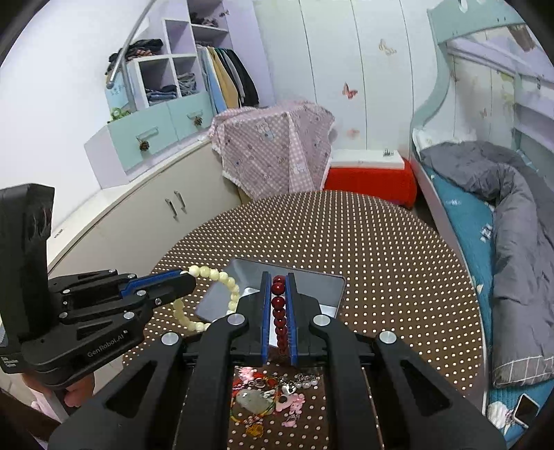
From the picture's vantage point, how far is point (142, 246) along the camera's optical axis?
2.478ft

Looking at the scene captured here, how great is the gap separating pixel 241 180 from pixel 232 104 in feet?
1.750

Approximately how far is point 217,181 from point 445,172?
53.67 inches

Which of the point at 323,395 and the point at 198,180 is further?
the point at 198,180

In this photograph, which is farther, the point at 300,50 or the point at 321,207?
the point at 300,50

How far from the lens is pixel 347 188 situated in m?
1.466

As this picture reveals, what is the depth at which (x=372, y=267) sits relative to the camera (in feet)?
0.953

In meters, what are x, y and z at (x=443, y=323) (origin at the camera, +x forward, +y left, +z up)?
(0.187, -0.211, -0.123)

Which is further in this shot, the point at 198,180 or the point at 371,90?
the point at 371,90

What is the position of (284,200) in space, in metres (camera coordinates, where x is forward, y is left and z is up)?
(0.491, -0.019, 0.059)

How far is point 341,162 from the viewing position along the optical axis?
143.8cm

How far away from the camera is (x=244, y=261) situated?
26.1 centimetres

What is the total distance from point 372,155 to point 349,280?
145.2cm

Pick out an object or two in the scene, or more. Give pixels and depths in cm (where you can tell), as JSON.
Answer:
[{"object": "dark red bead bracelet", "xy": [279, 312]}, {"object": "tin", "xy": [332, 291], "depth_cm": 23.1}]

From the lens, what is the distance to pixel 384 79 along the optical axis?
46.15 inches

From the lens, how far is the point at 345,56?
116.3 centimetres

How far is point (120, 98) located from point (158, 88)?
25.7cm

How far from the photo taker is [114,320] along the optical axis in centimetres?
8.0
